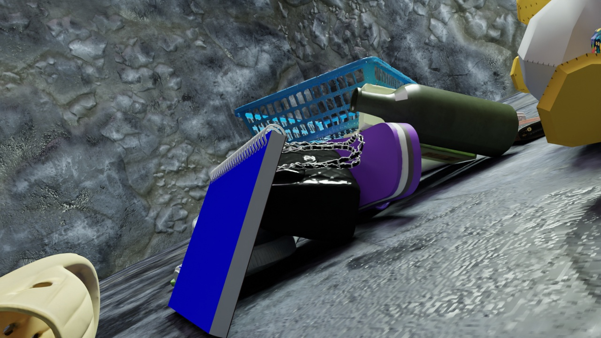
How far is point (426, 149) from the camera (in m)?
0.58
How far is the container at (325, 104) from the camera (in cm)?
81.1
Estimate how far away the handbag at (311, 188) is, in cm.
49.4
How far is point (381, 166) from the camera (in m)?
0.52
